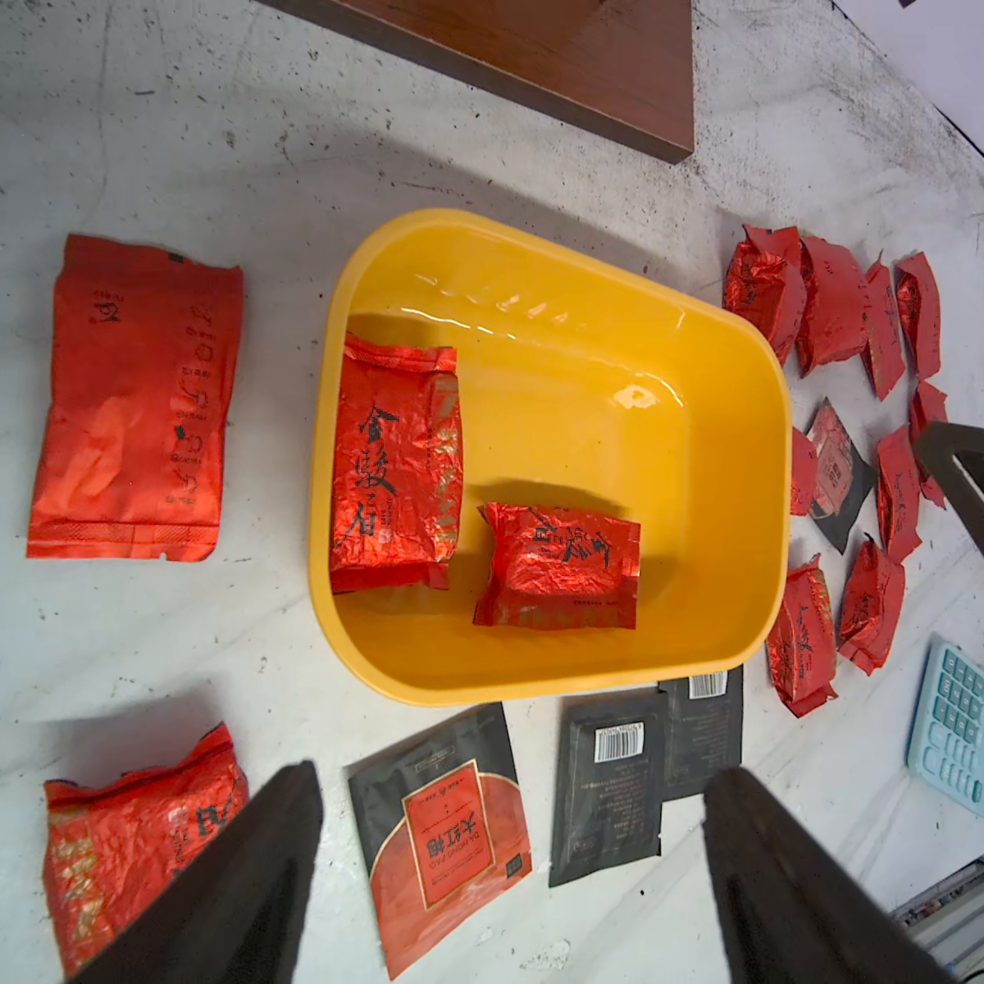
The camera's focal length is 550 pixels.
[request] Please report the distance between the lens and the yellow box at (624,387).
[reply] 32 centimetres.
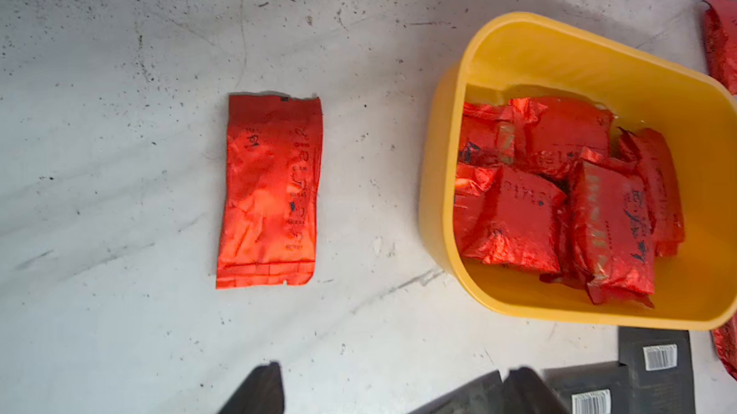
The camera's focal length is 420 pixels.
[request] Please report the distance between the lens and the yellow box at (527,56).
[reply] 29 centimetres.
